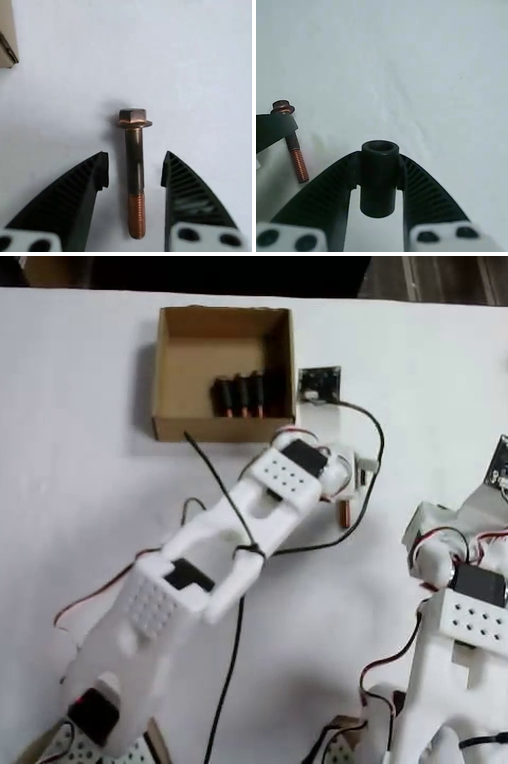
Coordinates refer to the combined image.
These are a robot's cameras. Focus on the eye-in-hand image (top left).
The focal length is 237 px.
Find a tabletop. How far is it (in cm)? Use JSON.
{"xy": [214, 63], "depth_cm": 12.9}
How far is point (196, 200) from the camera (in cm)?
8.8
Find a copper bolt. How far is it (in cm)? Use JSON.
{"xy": [134, 173], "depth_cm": 11.5}
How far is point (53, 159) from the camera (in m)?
0.110
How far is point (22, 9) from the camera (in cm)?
10.4
